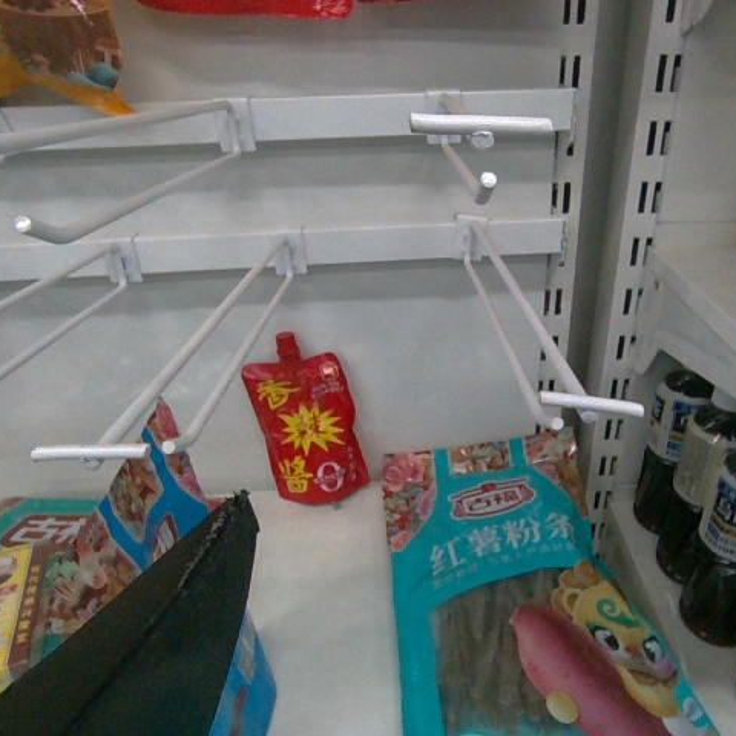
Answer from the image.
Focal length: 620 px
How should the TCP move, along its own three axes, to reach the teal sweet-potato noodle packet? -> Right 5.4cm / down 29.6cm / forward 22.2cm.
